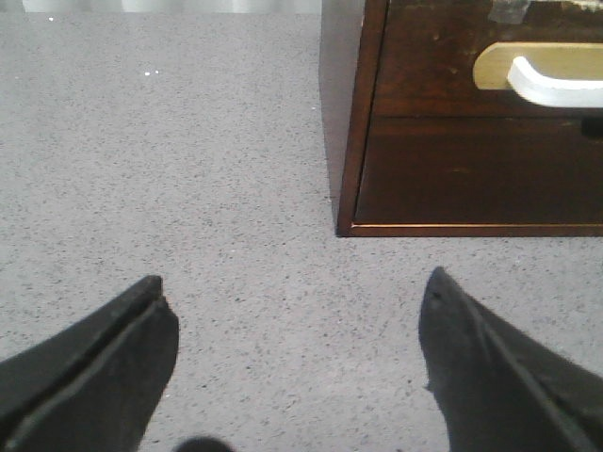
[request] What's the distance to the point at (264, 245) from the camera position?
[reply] 36.5 cm
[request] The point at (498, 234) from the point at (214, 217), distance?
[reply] 23.2 cm
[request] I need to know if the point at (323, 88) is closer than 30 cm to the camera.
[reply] No
